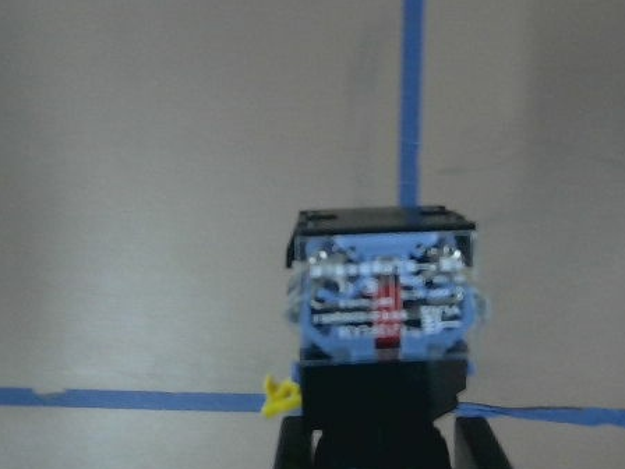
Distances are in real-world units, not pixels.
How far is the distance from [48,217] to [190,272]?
7.5cm

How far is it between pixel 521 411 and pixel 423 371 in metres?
0.235

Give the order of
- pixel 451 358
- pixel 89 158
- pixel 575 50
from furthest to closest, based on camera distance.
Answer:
pixel 89 158 → pixel 575 50 → pixel 451 358

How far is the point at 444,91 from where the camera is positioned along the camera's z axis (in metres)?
0.304

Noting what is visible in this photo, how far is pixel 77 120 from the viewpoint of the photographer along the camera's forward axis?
0.315 metres

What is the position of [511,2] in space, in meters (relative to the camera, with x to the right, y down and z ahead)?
(0.092, -0.108, 0.295)

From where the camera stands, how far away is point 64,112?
1.032 feet

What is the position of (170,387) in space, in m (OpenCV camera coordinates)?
(-0.072, 0.078, 0.335)

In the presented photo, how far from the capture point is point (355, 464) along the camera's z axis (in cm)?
12.8

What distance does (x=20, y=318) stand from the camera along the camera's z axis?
33.3 cm

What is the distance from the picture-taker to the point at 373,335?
0.381ft

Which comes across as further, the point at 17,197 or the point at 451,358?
the point at 17,197

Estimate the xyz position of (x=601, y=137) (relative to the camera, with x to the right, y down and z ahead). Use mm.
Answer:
(138, -46, 303)

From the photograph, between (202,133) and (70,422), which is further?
(70,422)

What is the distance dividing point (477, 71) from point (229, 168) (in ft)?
0.416

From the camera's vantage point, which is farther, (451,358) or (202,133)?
(202,133)

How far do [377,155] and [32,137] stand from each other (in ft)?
0.547

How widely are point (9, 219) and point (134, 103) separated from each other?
8.6cm

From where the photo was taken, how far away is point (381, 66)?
30.3 centimetres

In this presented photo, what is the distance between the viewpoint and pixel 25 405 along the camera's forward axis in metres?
0.341

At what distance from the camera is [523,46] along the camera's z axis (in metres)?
0.298

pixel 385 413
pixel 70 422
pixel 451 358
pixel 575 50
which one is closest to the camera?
pixel 451 358

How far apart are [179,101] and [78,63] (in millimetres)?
51
